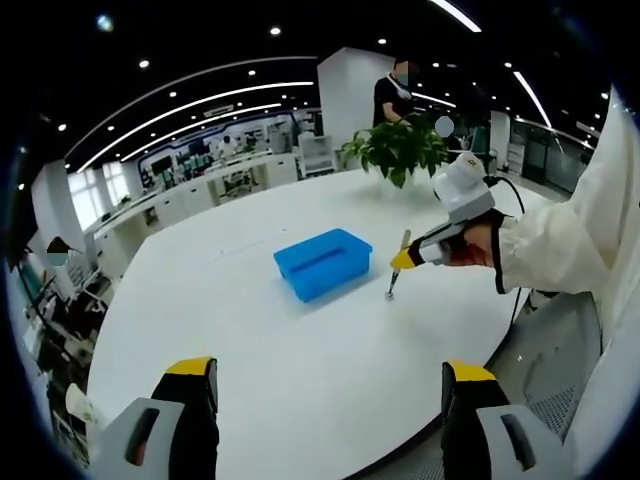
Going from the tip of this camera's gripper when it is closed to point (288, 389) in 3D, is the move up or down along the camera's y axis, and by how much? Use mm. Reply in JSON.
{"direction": "down", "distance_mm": 115}

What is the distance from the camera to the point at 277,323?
33.8 centimetres

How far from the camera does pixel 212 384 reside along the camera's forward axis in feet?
0.26

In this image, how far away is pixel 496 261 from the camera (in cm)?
21.4

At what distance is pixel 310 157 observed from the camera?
2.54 metres

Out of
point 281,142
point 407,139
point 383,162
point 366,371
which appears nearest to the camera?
point 366,371

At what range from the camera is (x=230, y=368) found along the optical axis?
10.45 inches

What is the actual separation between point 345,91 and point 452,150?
1.99 m

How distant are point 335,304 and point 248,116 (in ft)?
18.31

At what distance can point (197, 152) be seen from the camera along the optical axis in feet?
12.43

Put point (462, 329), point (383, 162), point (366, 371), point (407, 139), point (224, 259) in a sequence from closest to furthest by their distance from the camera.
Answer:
point (366, 371) → point (462, 329) → point (224, 259) → point (407, 139) → point (383, 162)

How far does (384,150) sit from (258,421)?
792 millimetres

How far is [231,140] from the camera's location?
4005 millimetres

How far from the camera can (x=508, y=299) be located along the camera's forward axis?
0.30m

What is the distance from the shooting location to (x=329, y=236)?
1.564 feet

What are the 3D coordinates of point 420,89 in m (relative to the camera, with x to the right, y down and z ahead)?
(2.079, -3.993, 3.455)

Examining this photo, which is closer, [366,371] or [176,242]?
[366,371]

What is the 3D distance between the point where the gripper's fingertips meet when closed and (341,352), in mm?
184

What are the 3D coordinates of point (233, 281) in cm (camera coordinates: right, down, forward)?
(-22.4, 5.1, 44.4)

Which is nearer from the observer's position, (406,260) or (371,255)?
(406,260)

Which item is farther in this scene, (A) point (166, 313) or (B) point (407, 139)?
(B) point (407, 139)

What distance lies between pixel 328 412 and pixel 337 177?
111.0 centimetres

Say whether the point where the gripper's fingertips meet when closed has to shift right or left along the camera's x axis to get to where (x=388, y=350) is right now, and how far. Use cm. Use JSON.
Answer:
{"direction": "right", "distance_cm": 7.7}

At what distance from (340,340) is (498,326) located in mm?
274

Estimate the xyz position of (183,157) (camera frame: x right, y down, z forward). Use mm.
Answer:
(-3511, -2404, 3660)

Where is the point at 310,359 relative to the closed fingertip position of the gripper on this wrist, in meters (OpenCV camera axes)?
(-0.034, 0.085, 0.162)

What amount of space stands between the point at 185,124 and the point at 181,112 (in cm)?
37.1
